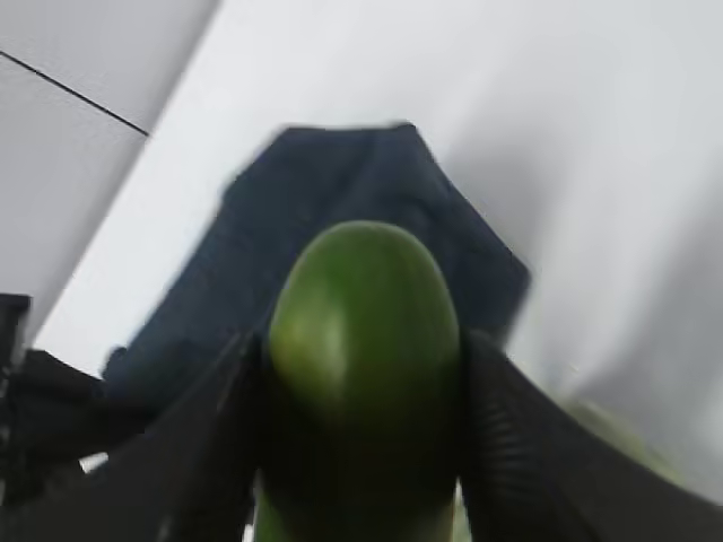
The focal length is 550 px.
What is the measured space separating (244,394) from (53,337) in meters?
0.668

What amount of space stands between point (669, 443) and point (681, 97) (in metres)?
0.213

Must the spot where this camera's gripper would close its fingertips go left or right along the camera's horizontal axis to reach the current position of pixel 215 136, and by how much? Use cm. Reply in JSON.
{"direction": "left", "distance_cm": 16.1}

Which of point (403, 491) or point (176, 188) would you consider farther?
point (176, 188)

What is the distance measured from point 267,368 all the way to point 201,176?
52.4 cm

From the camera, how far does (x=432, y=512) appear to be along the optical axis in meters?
0.105

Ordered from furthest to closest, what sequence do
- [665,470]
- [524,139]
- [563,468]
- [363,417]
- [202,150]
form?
[202,150] → [524,139] → [665,470] → [363,417] → [563,468]

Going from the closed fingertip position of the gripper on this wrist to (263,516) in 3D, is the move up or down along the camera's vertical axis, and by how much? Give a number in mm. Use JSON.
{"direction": "down", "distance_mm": 27}

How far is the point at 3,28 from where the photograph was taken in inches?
21.09

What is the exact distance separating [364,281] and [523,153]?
1.080ft

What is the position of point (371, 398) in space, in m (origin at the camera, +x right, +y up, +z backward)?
(0.001, -0.026, -0.097)

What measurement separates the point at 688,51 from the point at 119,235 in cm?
58.4

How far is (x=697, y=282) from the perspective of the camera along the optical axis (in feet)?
1.031

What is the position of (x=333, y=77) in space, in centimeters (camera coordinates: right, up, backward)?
(-2.9, 16.6, -53.4)

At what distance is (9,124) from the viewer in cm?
57.5

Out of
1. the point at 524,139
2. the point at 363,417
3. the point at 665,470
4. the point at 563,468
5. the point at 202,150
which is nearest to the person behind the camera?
the point at 563,468

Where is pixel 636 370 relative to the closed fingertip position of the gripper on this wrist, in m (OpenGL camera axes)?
(0.155, -0.043, -0.195)

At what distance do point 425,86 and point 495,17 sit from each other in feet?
0.249

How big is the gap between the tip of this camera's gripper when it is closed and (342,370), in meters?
0.024

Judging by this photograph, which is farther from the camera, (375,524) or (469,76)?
(469,76)

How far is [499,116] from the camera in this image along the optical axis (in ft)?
1.384

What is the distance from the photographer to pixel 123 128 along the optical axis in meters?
0.653

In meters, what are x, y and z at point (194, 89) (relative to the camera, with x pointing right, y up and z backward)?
(-0.200, 0.190, -0.658)

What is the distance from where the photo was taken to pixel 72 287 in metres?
0.669

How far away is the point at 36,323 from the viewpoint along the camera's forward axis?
0.695 m

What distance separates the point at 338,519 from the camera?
10.1cm

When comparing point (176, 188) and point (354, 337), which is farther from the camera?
point (176, 188)
